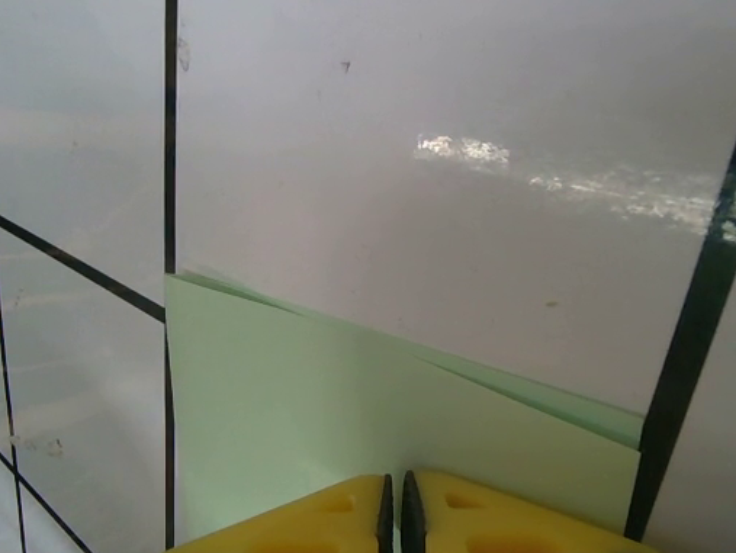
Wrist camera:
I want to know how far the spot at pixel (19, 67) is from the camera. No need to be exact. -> 15 centimeters.
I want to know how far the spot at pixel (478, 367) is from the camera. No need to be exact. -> 8 centimeters.
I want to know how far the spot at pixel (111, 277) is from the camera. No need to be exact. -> 14 centimeters.
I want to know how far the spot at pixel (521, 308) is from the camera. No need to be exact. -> 7 centimeters.
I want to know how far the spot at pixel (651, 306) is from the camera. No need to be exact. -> 6 centimeters.
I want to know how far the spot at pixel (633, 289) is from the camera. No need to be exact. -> 7 centimeters.
